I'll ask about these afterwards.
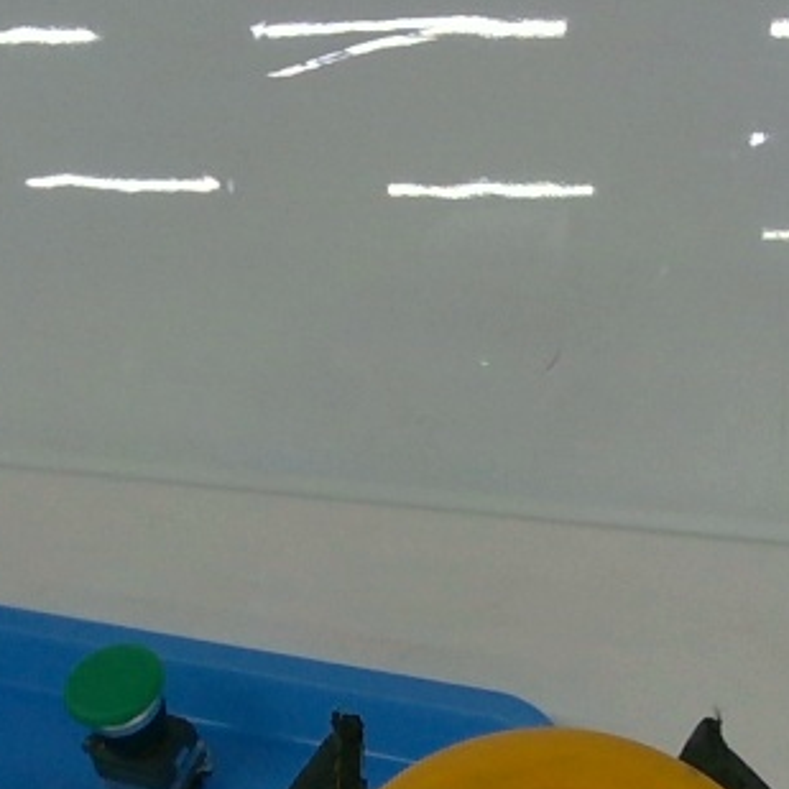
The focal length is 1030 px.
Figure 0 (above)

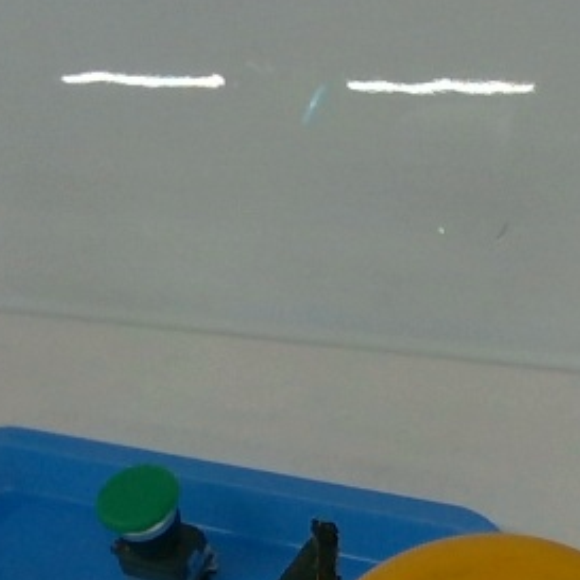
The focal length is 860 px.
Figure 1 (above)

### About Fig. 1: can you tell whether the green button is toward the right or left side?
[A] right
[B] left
[B] left

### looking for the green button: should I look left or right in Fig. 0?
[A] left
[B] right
[A] left

